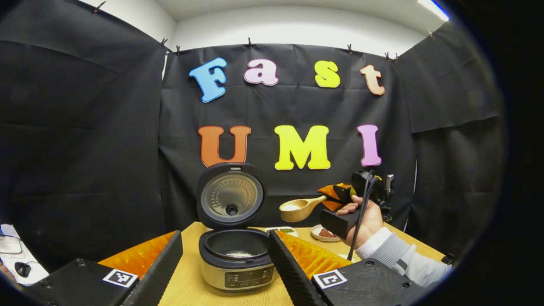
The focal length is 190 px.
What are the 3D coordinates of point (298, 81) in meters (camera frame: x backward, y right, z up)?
(-1.176, 0.198, 0.548)

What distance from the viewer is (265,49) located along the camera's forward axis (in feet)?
3.851

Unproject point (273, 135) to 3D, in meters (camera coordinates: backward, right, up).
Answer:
(-1.143, 0.009, 0.124)

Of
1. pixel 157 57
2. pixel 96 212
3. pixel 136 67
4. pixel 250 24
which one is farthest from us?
pixel 250 24

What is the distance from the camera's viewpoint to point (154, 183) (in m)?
0.965

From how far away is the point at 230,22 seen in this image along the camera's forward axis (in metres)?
1.665

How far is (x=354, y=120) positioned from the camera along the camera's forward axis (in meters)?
1.181

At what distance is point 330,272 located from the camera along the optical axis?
0.251 feet

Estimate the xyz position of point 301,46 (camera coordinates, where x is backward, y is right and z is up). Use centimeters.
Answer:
(-118.7, 26.8, 90.6)

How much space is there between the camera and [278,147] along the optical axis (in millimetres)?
1137

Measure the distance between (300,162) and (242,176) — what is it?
65.2cm

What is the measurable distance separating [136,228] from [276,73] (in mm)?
1448

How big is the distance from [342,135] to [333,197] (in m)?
0.876

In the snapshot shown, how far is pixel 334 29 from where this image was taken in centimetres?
159.8

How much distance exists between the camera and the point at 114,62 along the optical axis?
0.608 metres

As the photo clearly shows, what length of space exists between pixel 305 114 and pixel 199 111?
68.5 centimetres

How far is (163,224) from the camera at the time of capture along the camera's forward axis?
100.4 cm

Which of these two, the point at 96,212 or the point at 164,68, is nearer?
the point at 96,212

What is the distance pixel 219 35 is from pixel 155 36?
2.548ft

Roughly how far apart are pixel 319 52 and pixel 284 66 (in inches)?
13.33

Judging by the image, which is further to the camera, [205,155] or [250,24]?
[250,24]

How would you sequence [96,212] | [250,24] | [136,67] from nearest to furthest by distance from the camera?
[96,212] → [136,67] → [250,24]

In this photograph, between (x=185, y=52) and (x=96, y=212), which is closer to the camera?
(x=96, y=212)
